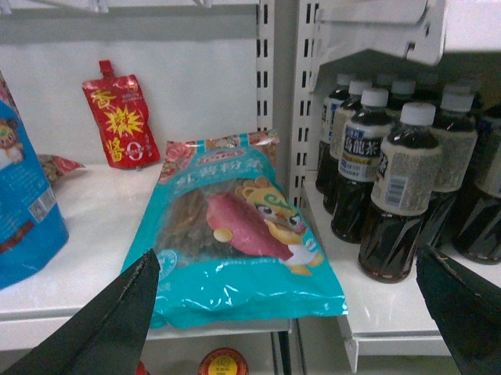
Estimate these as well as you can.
Q: left or right to line up w/ the teal snack bag @ (236, 235)?
A: Left.
Q: How far should I advance the hand so its fingertips are level with the teal snack bag @ (236, 235)? Round it.
A: 0.18 m.
